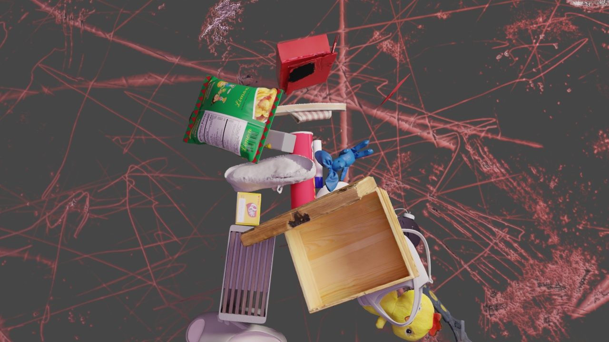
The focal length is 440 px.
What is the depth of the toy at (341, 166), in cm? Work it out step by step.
Edges: (316, 160), (369, 140)
Physical size: about 15.5 cm
Size in pixels = sqrt((369 - 316)^2 + (160 - 140)^2) = 57 px
Distance from the camera = focal length * physical size / size in pixels = 440 * 15.5 / 57 = 119.6 cm
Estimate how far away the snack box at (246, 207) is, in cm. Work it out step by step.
Edges: (248, 192), (248, 225)
Physical size: about 8.8 cm
Size in pixels = 225 - 192 = 33 px
Distance from the camera = focal length * physical size / size in pixels = 440 * 8.8 / 33 = 117.3 cm
